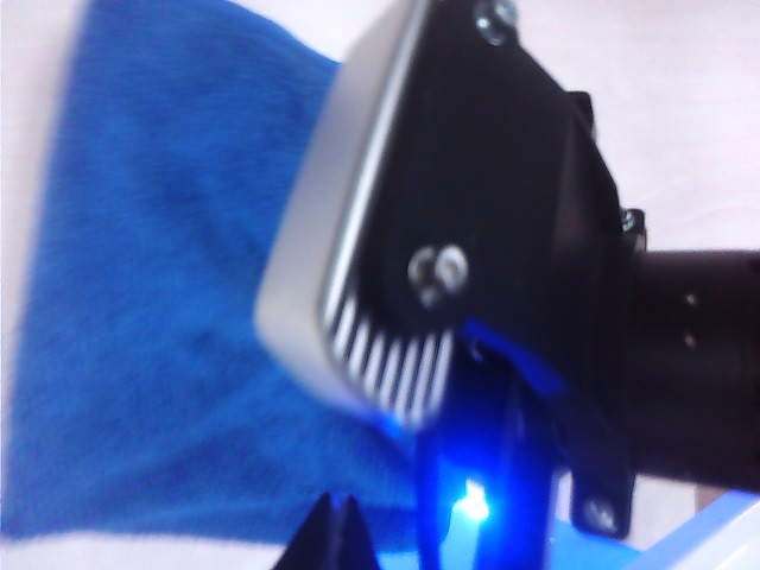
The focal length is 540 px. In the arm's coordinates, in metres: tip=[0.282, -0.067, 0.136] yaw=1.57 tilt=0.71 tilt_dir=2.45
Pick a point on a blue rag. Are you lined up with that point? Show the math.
Blue rag: pixel (157, 422)
Spot straight below the gripper: (221, 403)
Offset right in the image: about -0.020 m
Offset up in the image: about -0.004 m
Image right, in the arm's axes = (cos(yaw), sin(yaw)) = (cos(1.57), sin(1.57)) = (0.001, 1.000)
Image up, in the arm's axes = (-sin(yaw), cos(yaw)) = (-1.000, 0.001)
Move = offset right * image right + offset up * image up = -0.020 * (0.001, 1.000) + (-0.004) * (-1.000, 0.001) = (0.004, -0.020) m
New position = tip + move = (0.282, -0.067) + (0.004, -0.020) = (0.286, -0.087) m
Length of the move = sqrt(0.004^2 + (-0.020)^2) = 0.02040 m
Lined up (within 0.02 m)? 0.02040 >= 0.02, so no
